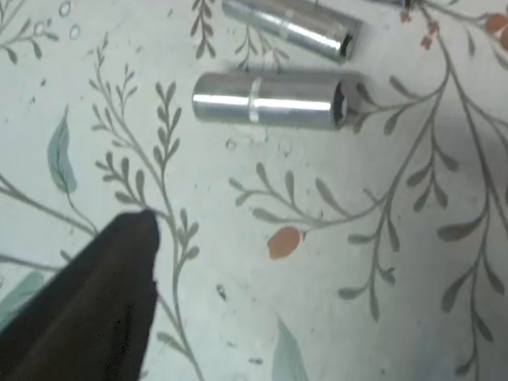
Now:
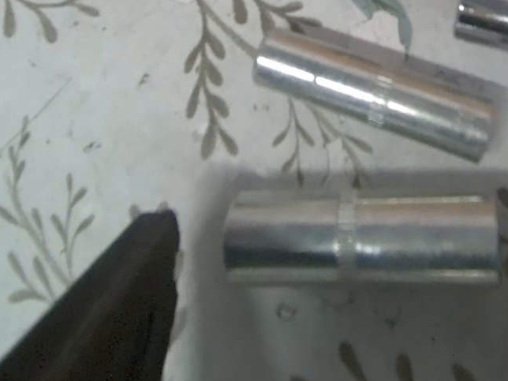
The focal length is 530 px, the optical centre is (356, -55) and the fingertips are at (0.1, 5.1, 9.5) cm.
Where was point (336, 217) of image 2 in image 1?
[250, 85]
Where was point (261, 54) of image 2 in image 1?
out of view
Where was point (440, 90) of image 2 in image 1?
[320, 19]
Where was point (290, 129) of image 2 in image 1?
[245, 44]
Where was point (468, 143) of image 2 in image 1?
[331, 49]
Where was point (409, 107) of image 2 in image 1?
[300, 28]
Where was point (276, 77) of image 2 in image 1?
[232, 10]
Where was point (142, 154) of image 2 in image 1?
[165, 54]
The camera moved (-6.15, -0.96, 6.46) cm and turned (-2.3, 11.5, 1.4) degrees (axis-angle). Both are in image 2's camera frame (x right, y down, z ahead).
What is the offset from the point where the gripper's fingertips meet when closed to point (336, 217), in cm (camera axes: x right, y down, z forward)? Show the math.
In image 1: (250, 85)
Lens distortion: small
Corrected for the turn = (250, 85) rotated by (2.3, -11.5, -1.4) degrees = (138, 74)
Shift in x = 138 - 336 = -198 px
Pixels from centre = 138 - 356 = -218 px
Depth = (focal length * move right - pixels from centre * move ahead) / shift = (530 * (-6.15) - (-218) * 6.46) / (-198) = (-3259.5 - (-1408.28)) / (-198) = -1851.22 / (-198) = 9.3 cm
Right of the camera ≈ -0.4 cm
Down from the camera ≈ 4.5 cm
Offset = (right, down, depth) - fingertips = (-0.4, 4.5, 9.3) - (0.1, 5.1, 9.5) = (-0.5, -0.6, -0.2) cm
Between the fingers? yes
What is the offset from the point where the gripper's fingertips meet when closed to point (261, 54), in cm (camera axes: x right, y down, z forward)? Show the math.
In image 1: out of view, so can't triangulate
Estimated depth ≈ 10.7 cm
Right of the camera ≈ -1.9 cm
Down from the camera ≈ 2.0 cm
Offset = (right, down, depth) - fingertips = (-1.9, 2.0, 10.7) - (0.1, 5.1, 9.5) = (-2.0, -3.1, 1.2) cm
Between the fingers? no
